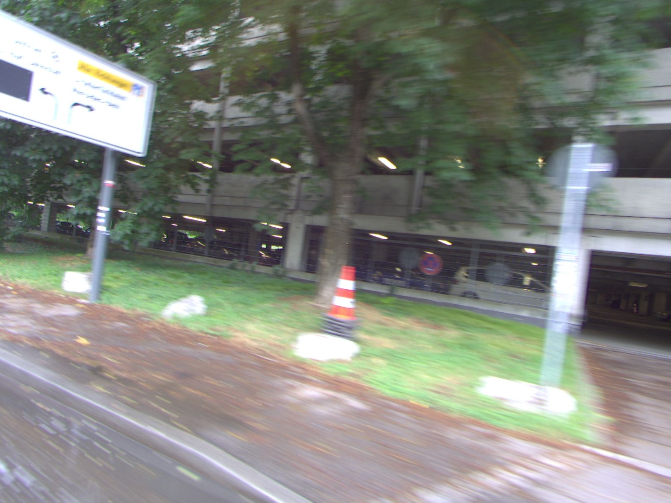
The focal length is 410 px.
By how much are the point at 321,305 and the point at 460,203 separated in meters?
4.01

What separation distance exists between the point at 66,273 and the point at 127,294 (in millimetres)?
2750

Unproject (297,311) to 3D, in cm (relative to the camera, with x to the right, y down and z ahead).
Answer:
(-71, 108, 773)

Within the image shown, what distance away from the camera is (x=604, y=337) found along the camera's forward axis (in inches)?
480

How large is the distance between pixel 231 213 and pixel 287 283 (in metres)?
4.57

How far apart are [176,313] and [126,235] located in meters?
5.05

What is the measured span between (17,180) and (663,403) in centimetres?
1407

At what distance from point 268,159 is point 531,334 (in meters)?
7.07

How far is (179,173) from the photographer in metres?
11.6

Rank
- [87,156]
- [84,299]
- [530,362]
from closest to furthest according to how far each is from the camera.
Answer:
1. [530,362]
2. [84,299]
3. [87,156]

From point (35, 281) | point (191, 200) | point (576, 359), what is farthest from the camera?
point (191, 200)

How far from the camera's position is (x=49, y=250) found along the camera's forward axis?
14627 mm

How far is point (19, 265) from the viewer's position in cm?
1047

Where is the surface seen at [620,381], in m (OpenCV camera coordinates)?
(4.44, 1.96, 6.61)

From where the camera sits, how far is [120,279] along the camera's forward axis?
9733 mm

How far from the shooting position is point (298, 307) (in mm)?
8030

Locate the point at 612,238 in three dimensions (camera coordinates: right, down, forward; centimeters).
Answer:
(642, -28, 988)

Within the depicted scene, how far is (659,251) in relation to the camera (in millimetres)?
9483

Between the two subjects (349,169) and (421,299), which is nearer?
(349,169)

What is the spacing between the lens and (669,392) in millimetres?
6243

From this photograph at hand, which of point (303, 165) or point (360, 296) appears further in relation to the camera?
point (360, 296)

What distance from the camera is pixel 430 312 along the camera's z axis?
32.2 feet

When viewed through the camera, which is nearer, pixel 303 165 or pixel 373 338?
pixel 373 338
